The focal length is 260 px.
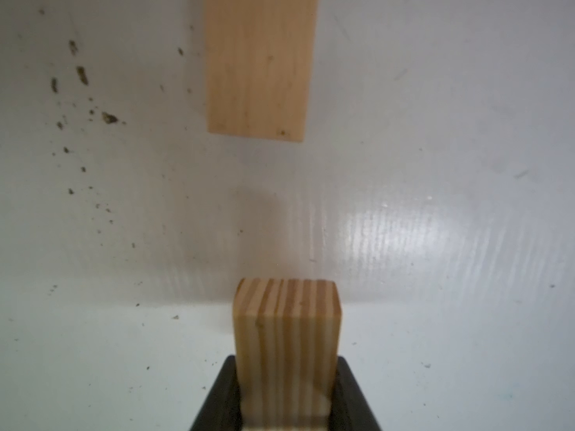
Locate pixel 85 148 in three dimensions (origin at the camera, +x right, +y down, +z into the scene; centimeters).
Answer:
(-7.2, -2.2, 9.3)

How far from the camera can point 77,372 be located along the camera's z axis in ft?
0.429

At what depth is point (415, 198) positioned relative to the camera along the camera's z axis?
0.099 meters

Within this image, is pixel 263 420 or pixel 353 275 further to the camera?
pixel 353 275

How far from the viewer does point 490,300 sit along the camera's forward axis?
11.4 cm

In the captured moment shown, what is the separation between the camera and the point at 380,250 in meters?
0.106

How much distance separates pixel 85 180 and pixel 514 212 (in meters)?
0.162

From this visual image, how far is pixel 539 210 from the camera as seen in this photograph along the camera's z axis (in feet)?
0.328

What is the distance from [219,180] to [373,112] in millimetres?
57

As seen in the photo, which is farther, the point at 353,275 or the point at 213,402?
the point at 353,275

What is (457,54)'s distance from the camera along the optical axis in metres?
0.083

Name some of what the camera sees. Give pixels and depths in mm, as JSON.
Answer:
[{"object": "plain wood block", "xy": [259, 64], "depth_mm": 71}, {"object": "striped wood block", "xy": [287, 313], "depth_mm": 68}]

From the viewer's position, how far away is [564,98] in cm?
8.7

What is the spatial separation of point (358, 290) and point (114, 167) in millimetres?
106

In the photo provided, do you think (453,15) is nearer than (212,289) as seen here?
Yes

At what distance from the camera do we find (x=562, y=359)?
0.126 meters

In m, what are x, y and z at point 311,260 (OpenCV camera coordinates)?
(0.010, 0.018, 0.107)

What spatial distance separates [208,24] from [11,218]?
0.347ft
